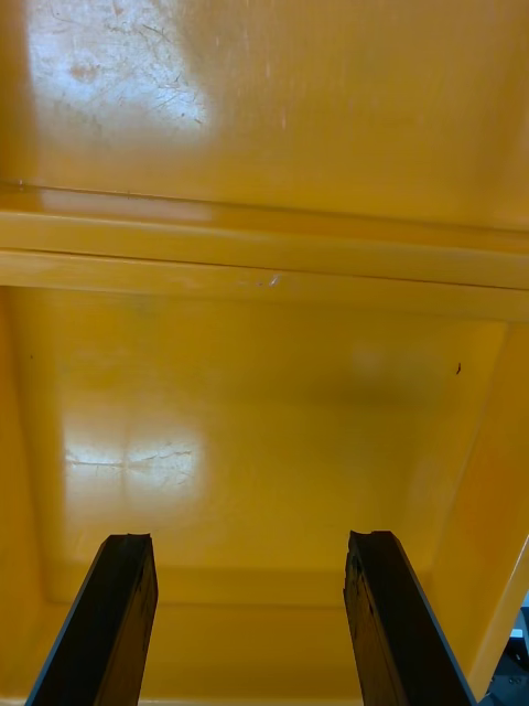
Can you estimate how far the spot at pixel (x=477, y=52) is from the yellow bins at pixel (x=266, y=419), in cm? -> roughly 22.9 cm
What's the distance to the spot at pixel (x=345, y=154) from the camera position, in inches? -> roughly 8.9 in
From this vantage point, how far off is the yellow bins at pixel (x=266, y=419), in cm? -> roughly 28.2 cm
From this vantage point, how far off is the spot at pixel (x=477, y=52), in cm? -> roughly 21.0 cm
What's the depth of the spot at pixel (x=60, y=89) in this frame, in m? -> roughly 0.210 m
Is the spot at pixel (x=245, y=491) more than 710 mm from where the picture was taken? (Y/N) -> N
